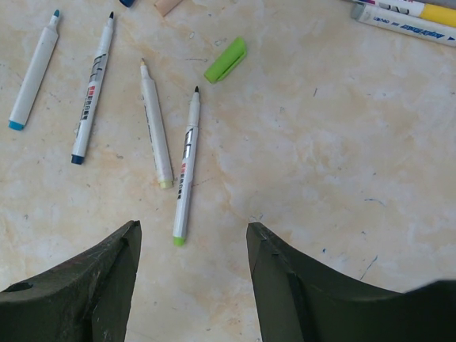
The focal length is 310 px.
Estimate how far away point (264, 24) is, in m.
0.262
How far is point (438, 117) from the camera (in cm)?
25.2
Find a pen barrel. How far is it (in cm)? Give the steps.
Location: (34, 75)
Opposite edges: (17, 122), (51, 29)
Span in the image = sqrt((51 - 17)^2 + (122 - 29)^2) = 99 px
Real span ≈ 8.6 cm
Depth = focal length * real span / span in the image = 310 * 8.6 / 99 = 26.9 cm
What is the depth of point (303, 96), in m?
0.260
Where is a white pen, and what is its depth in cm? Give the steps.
Location: (103, 51)
Opposite edges: (76, 164), (112, 12)
Span in the image = sqrt((112 - 76)^2 + (164 - 12)^2) = 156 px
Real span ≈ 13.5 cm
Depth = focal length * real span / span in the image = 310 * 13.5 / 156 = 26.8 cm
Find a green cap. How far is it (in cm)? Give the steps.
Location: (235, 53)
Opposite edges: (208, 80), (245, 43)
Span in the image = sqrt((245 - 208)^2 + (80 - 43)^2) = 52 px
Real span ≈ 4.3 cm
Depth = focal length * real span / span in the image = 310 * 4.3 / 52 = 25.6 cm
